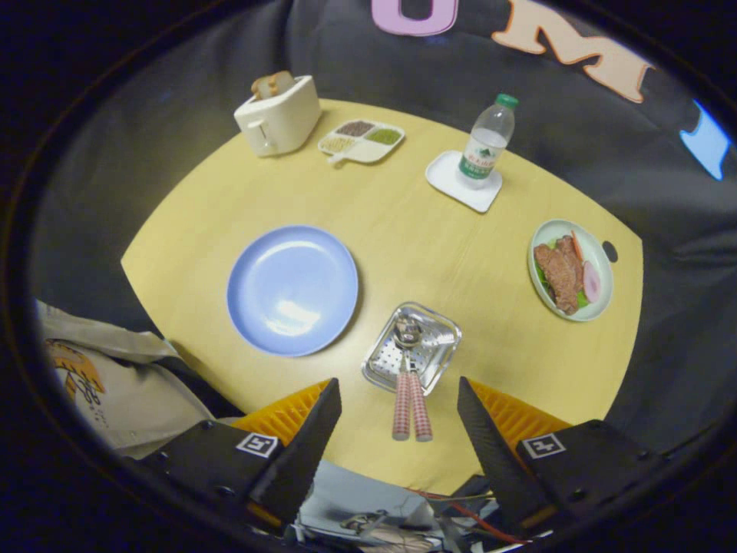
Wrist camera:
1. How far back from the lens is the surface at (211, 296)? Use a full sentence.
Seen from the camera, the surface at (211, 296) lies at a depth of 39 cm.
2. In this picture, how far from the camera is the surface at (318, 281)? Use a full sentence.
The range from the camera to the surface at (318, 281) is 37 cm.
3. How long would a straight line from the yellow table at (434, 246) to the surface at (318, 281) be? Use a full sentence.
distance from the yellow table at (434, 246) to the surface at (318, 281) is roughly 19 cm
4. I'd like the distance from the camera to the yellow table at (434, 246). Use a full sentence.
The distance from the camera to the yellow table at (434, 246) is 39 cm.
